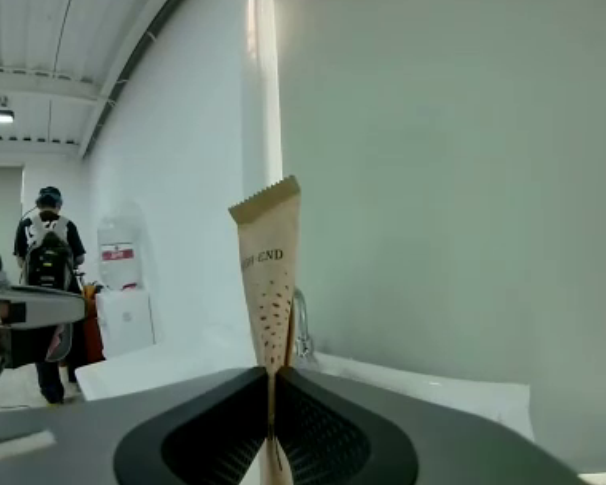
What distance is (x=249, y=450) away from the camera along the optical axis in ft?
0.266

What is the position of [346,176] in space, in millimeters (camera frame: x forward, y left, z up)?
(740, -138, 206)

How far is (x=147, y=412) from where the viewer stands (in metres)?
0.055

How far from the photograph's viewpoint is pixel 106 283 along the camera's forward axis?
1.252m

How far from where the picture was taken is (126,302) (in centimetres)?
122.4

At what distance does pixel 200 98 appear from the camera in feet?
3.048

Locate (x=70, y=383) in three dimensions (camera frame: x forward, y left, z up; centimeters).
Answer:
(134.7, 199.7, -123.3)

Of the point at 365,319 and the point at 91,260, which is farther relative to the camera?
the point at 91,260

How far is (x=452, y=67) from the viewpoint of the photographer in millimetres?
537

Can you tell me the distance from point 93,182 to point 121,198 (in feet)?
5.770

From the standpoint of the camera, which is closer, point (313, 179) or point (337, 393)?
point (337, 393)

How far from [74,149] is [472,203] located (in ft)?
16.493

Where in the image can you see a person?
(48,267)

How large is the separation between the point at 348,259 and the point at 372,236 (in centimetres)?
10.3

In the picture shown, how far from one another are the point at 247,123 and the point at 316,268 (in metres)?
0.562

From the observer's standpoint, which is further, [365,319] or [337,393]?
[365,319]

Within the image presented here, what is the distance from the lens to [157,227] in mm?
1206

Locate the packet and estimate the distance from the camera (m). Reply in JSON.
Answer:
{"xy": [267, 275], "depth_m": 0.115}

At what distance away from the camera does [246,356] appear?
2.305 ft
